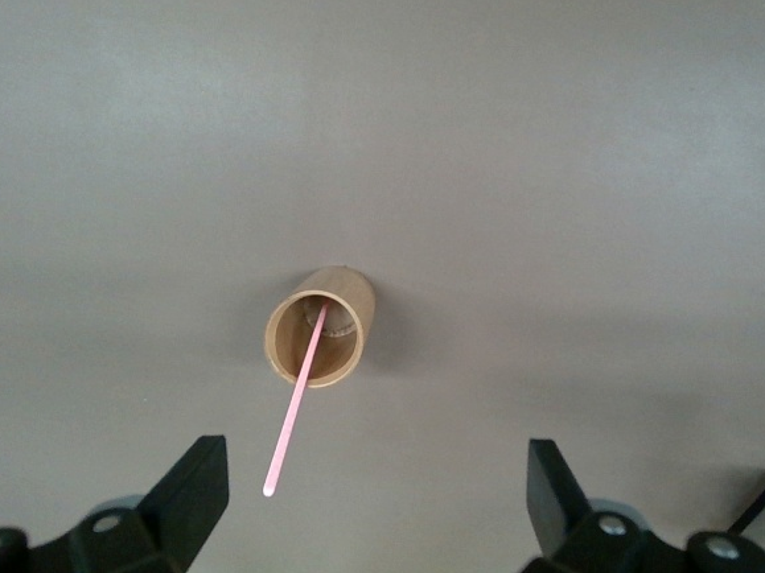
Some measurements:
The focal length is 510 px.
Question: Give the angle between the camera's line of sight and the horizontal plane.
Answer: 78°.

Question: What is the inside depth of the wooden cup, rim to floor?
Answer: 11.7cm.

